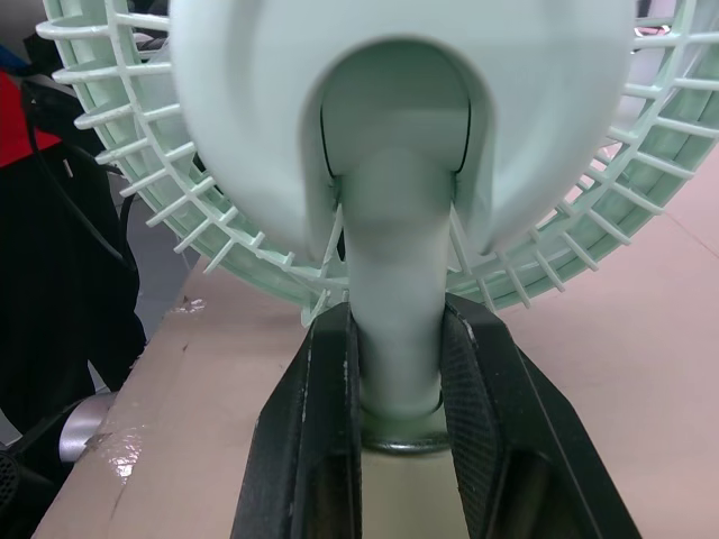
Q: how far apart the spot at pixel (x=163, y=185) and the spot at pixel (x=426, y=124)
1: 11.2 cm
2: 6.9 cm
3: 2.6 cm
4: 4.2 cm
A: 2
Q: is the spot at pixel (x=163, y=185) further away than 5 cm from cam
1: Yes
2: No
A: 1
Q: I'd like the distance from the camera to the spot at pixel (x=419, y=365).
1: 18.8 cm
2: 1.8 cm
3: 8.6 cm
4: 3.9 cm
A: 3
